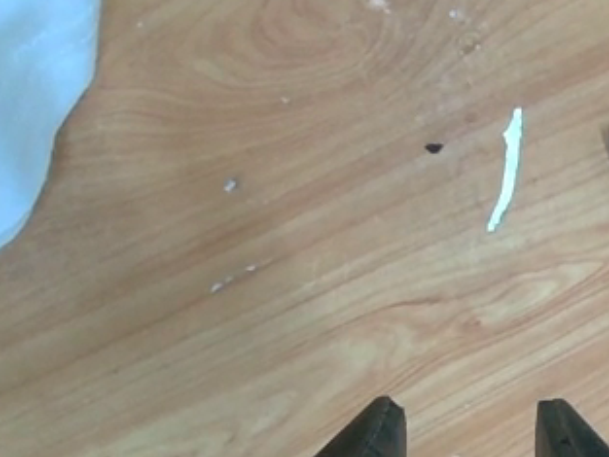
Question: what is distance of the point at (203, 162) to the camera
Tell me briefly.
Answer: Close to 215 millimetres.

Question: Please report the distance between the lens and the point at (238, 51). Tell me briefly.
Answer: Around 211 millimetres.

Question: What's the z-distance of the point at (230, 59) from the camera? Tell me briefly.
Answer: Maybe 211 millimetres.

Question: Any idea how far the point at (580, 358) is from the point at (537, 294)? Tell me briefly.
Answer: Looks like 26 millimetres.

Question: how far away is the point at (537, 294) from the camera in this shot
Tell me briefly.
Answer: The point at (537, 294) sits about 235 millimetres away.

